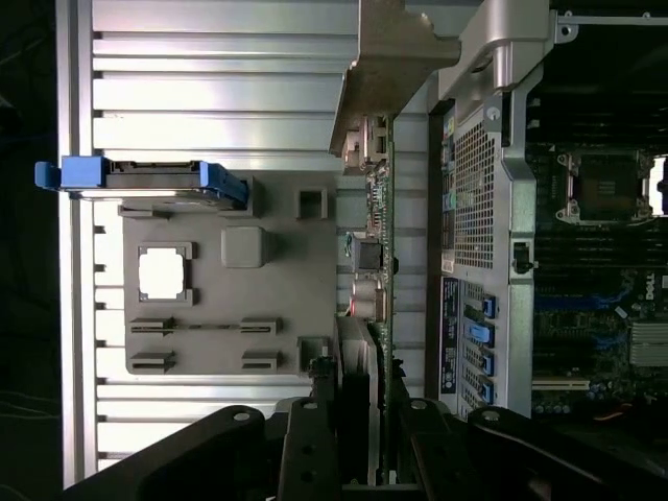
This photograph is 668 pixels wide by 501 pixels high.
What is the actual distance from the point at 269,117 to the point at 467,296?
268mm

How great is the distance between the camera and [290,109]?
0.42 metres

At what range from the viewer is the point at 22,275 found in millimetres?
1307

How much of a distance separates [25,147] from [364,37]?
158.0 cm

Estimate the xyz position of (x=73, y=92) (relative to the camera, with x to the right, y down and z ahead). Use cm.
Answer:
(-27.0, -17.0, 42.4)

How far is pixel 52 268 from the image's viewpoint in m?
1.30

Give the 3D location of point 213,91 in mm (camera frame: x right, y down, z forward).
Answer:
(-123, -170, 422)

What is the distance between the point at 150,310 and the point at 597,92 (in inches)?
19.66

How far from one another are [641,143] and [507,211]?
0.845ft

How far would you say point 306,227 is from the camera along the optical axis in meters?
0.42

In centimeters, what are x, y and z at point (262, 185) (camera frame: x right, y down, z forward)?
(-7.2, -7.2, 42.0)

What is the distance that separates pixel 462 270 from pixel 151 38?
1.275 feet

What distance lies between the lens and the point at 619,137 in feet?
1.33

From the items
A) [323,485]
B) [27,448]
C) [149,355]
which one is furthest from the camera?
[27,448]

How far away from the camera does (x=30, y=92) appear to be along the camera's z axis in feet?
4.24

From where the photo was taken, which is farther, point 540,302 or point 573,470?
point 540,302

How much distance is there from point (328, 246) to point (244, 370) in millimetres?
150

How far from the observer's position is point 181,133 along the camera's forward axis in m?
0.42

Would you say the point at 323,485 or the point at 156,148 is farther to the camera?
the point at 156,148

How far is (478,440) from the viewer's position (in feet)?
0.33

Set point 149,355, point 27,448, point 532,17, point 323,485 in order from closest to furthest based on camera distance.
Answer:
point 323,485, point 532,17, point 149,355, point 27,448

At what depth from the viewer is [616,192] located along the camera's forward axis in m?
0.41
